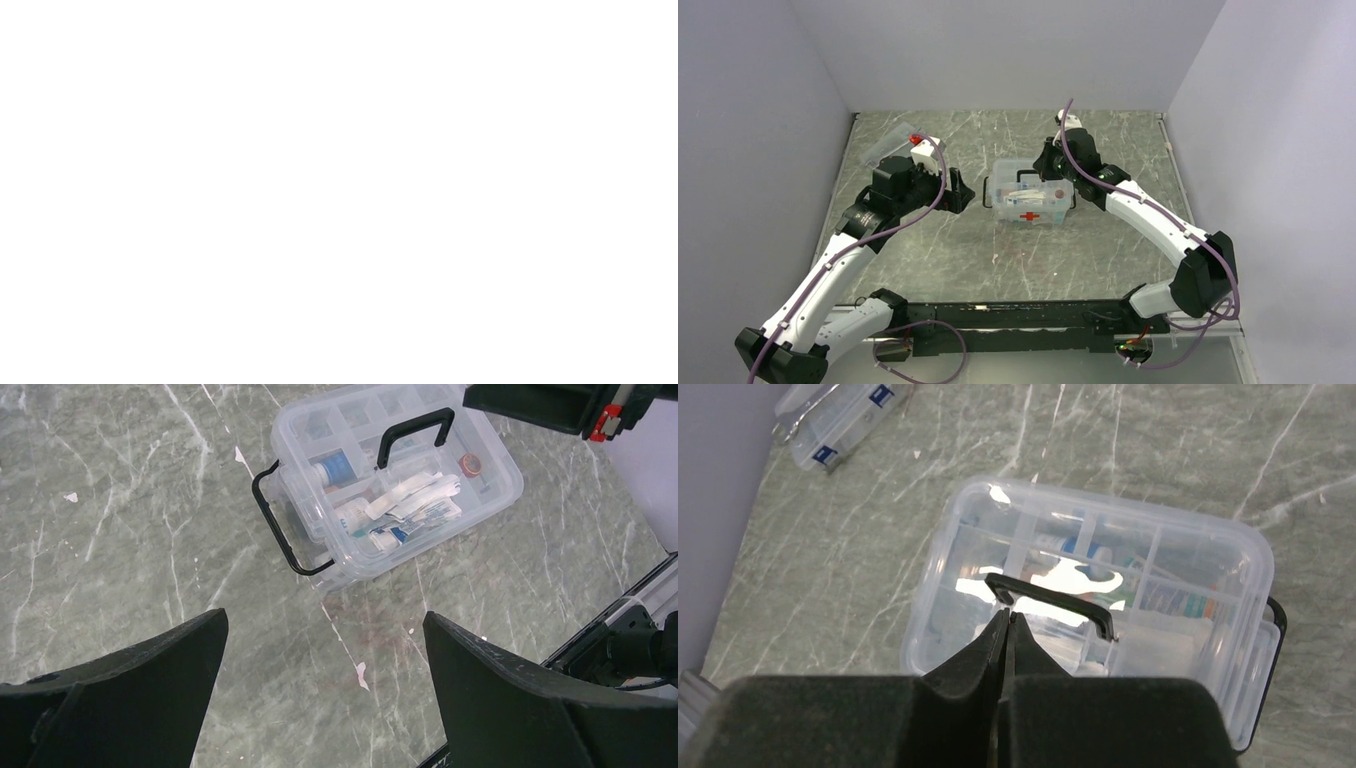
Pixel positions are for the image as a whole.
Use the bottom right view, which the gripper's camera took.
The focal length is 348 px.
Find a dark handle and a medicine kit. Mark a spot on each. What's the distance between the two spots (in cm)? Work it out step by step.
Dark handle: pixel (1054, 602), depth ≈ 18.8 cm
Medicine kit: pixel (1190, 552), depth ≈ 19.8 cm
Offset in the image plane ≈ 8.3 cm
Depth offset = 19.8 - 18.8 = 1.0 cm
Straight-line distance = sqrt(offset in the image plane^2 + depth offset^2) = sqrt(8.3^2 + 1.0^2) = 8.4 cm
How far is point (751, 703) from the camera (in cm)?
3.2
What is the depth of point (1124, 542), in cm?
21.3
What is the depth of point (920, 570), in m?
0.432
